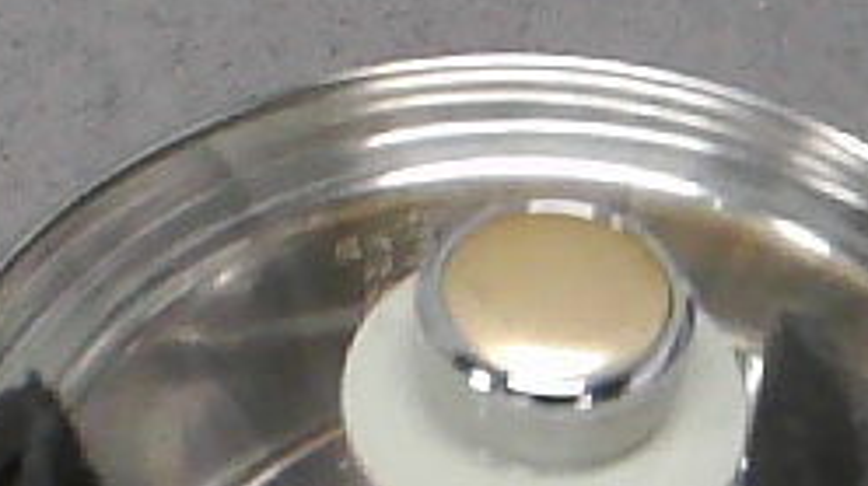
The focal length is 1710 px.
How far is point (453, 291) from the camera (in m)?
0.28
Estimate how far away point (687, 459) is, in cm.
28.4
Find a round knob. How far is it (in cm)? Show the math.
Pixel: (558, 309)
Edges: (421, 333), (691, 333)
Span in pixels = 691 − 421 = 270 px
Actual span ≈ 4.3 cm
Depth = focal length × actual span / span in pixels = 1710 × 4.3 / 270 = 27.2 cm
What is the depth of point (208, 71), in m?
0.61
